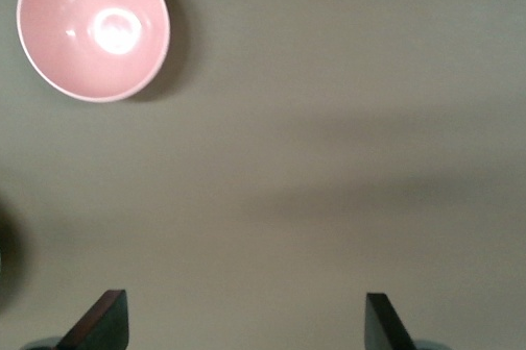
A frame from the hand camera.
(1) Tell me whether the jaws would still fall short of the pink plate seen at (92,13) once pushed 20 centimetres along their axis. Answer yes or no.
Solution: yes
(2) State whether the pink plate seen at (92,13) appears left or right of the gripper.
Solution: left
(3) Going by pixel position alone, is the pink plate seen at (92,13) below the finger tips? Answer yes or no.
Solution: no
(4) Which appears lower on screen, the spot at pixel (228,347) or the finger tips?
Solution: the spot at pixel (228,347)
